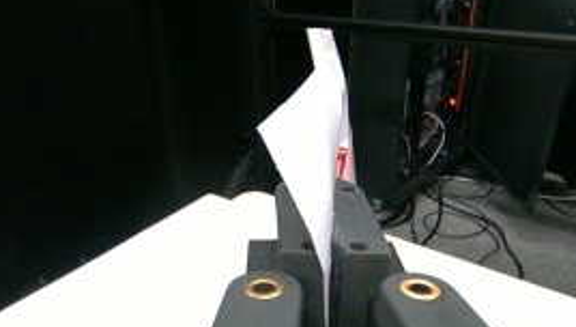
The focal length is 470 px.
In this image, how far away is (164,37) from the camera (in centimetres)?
119.6

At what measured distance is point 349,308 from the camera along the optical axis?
0.08 metres

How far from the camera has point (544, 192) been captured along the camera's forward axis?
1.80 metres

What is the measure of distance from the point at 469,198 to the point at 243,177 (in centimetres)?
91.2

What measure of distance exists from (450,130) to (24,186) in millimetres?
1512

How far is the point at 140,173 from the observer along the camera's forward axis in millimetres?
1224

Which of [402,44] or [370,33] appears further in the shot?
[402,44]

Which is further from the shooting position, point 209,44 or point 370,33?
point 209,44

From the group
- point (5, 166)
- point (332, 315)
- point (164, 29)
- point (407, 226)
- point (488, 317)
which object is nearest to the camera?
point (332, 315)

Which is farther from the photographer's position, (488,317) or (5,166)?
(5,166)

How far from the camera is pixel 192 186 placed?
54.61 inches

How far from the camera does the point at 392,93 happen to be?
58.15 inches

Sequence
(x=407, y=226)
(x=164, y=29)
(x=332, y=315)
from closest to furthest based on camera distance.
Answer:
(x=332, y=315), (x=164, y=29), (x=407, y=226)

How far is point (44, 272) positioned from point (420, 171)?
131.8cm

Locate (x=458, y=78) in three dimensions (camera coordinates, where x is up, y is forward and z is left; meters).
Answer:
(0.329, 1.872, -0.666)

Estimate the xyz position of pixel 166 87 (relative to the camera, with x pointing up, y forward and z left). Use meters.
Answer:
(0.199, 1.235, 0.320)

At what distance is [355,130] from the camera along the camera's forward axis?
1.54 metres

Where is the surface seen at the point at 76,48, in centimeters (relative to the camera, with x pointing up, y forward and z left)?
(24.9, 101.8, 46.0)

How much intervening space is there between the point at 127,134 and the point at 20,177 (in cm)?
27.7

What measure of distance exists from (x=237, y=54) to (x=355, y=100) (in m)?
0.39

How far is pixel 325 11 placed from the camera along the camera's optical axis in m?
1.40

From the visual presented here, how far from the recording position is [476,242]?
1567 mm

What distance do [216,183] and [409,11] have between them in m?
0.82
